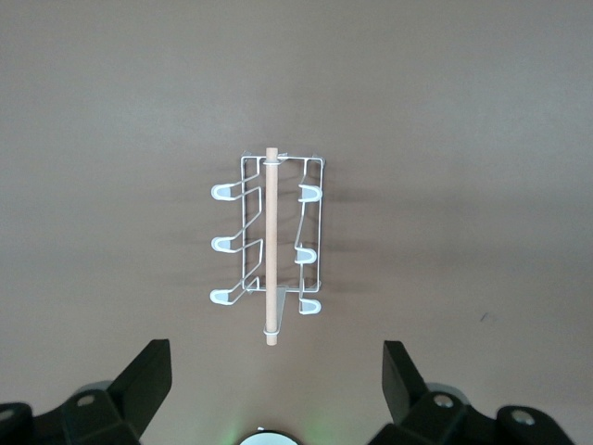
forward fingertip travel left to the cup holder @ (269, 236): 26.9cm
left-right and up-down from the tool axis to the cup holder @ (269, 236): 2.6cm left / 2.6cm up
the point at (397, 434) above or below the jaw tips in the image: below
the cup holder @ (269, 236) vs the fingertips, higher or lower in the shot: higher
